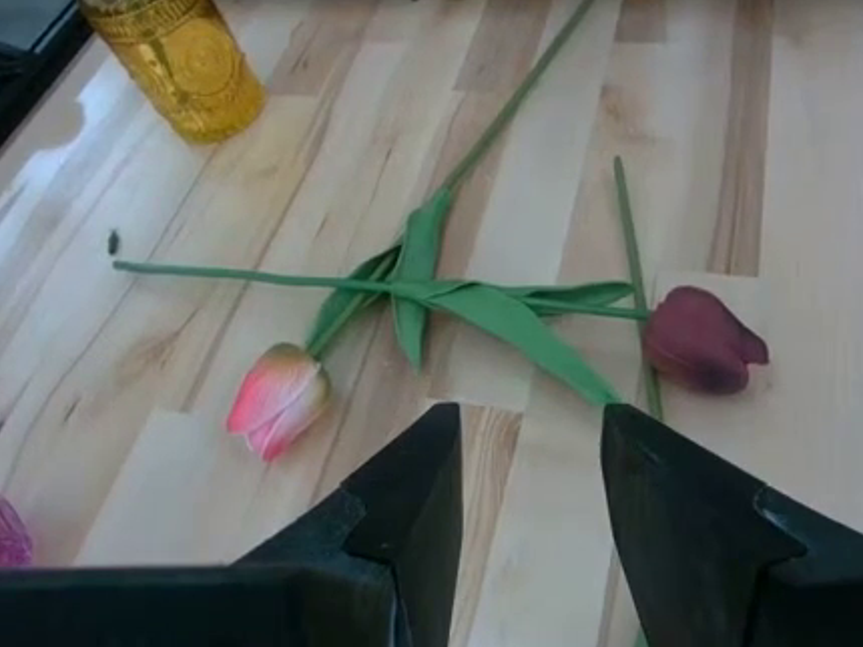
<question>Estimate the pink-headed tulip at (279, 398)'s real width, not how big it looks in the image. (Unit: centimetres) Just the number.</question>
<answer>4.2</answer>
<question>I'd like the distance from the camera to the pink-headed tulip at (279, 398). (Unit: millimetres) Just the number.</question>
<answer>264</answer>
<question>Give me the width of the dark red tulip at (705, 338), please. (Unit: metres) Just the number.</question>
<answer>0.043</answer>
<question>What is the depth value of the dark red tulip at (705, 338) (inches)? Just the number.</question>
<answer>9.6</answer>
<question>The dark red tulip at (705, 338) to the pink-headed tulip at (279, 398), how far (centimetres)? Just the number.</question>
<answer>16.8</answer>
